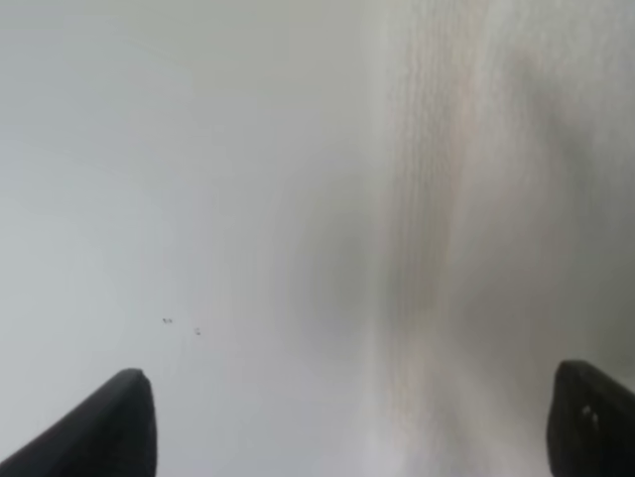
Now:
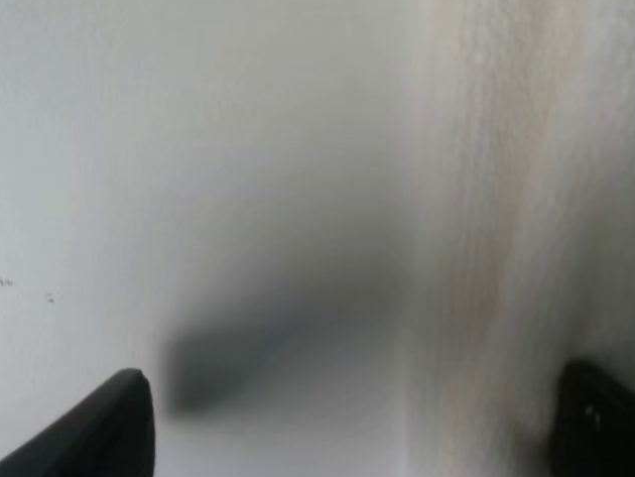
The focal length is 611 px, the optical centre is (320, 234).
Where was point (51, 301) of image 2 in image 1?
[186, 329]
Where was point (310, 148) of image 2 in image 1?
[367, 218]
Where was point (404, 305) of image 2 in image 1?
[437, 328]
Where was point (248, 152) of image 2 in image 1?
[325, 221]
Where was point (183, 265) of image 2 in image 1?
[279, 302]
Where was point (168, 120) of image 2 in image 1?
[272, 201]
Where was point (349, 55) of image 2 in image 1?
[392, 156]
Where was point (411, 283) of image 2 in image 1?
[441, 312]
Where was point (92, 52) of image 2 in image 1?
[225, 159]
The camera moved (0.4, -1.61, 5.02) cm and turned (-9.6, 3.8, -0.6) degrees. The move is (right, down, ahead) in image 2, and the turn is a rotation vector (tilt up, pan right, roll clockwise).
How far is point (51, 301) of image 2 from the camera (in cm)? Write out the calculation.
Match in image 1: (186, 329)
Lens distortion: small
Corrected for the turn = (186, 329) rotated by (9.6, -3.8, 0.6) degrees = (144, 225)
Parallax in x = 144 - 51 = 93 px
Pixels from centre = 144 - 320 = -176 px
Depth = (focal length · move right - pixels from centre · move ahead) / parallax = (611 · 0.4 - (-176) · 5.02) / 93 = (244.4 - (-883.52)) / 93 = 1127.92 / 93 = 12.1 cm
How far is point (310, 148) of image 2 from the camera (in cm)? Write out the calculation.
Match in image 1: (367, 218)
Lens distortion: small
Corrected for the turn = (367, 218) rotated by (9.6, -3.8, 0.6) degrees = (327, 115)
Parallax in y = 115 - 148 = -33 px
Pixels from centre = 115 - 234 = -119 px
Depth = (focal length · move down - pixels from centre · move ahead) / parallax = (611 · (-1.61) - (-119) · 5.02) / (-33) = (-983.71 - (-597.38)) / (-33) = -386.33 / (-33) = 11.7 cm
